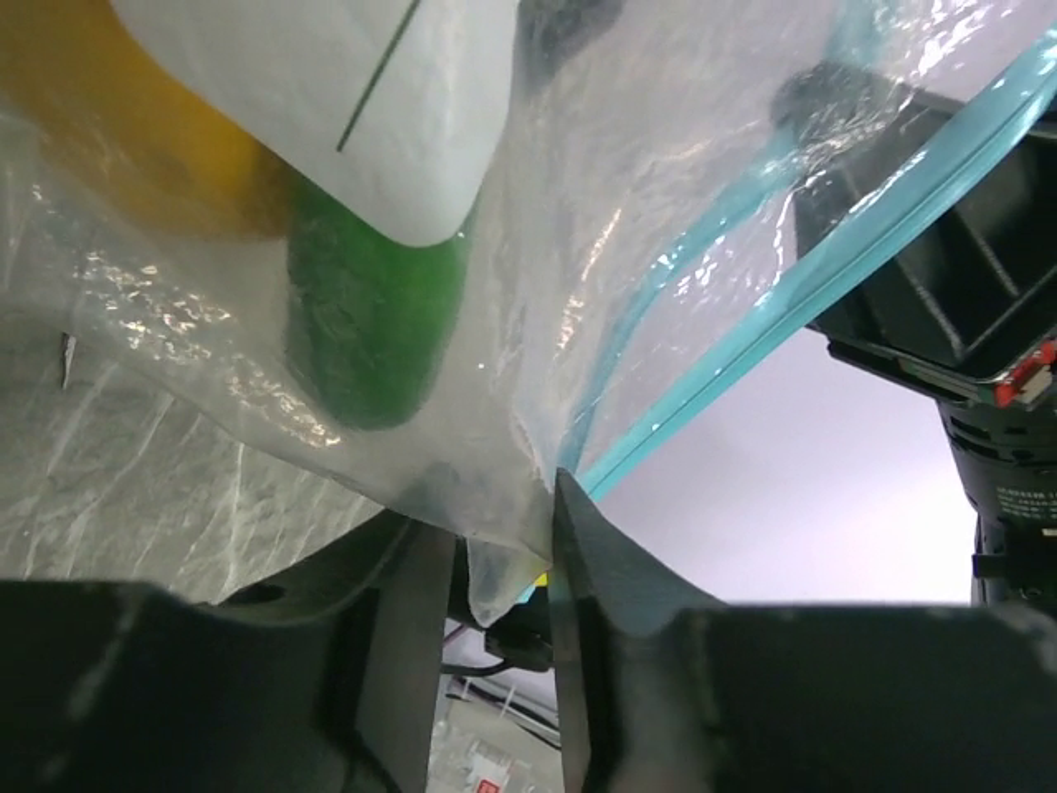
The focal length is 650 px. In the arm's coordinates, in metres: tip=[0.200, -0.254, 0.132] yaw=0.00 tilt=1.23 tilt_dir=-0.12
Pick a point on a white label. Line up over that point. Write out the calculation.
White label: at (398, 73)
Spot straight below the gripper: (81, 336)
Gap right in the picture ≈ -0.017 m, ignoring height (the point only appears right of the landing spot because of the viewpoint)
Gap up in the picture ≈ 0.107 m
Picture right, in the arm's axes = (cos(yaw), sin(yaw)) = (cos(0.00), sin(0.00)) = (1.000, 0.000)
Picture up, in the arm's axes = (-sin(yaw), cos(yaw)) = (0.000, 1.000)
Move = gap right * picture right + gap up * picture up = -0.017 * (1.000, 0.000) + 0.107 * (0.000, 1.000) = (-0.017, 0.107) m
Target = tip + move = (0.200, -0.254) + (-0.017, 0.107) = (0.183, -0.147) m
Distance to move = sqrt((-0.017)^2 + 0.107^2) = 0.108 m
Already lined up (within 0.02 m)? 0.108 >= 0.02, so no
